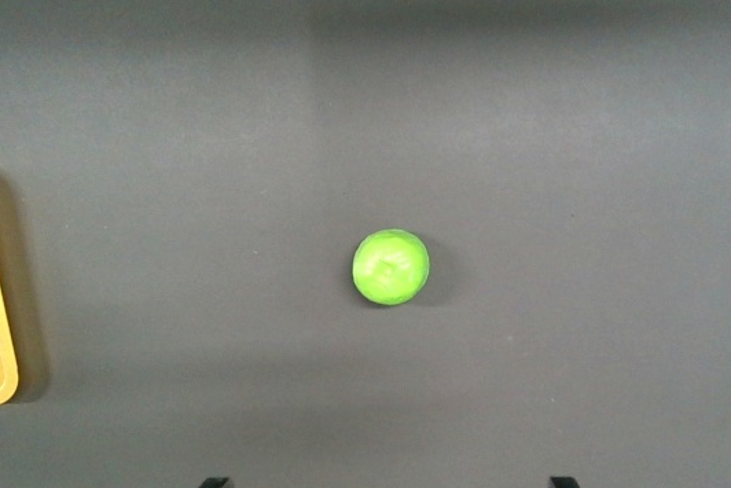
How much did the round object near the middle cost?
The photo can't show what it cost.
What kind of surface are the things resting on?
A plain, dark grey surface
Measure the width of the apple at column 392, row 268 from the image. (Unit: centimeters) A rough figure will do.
8 centimetres.
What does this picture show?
A round, bright green object that looks like an apple sits on a plain grey surface, with part of a yellow object at the left edge.
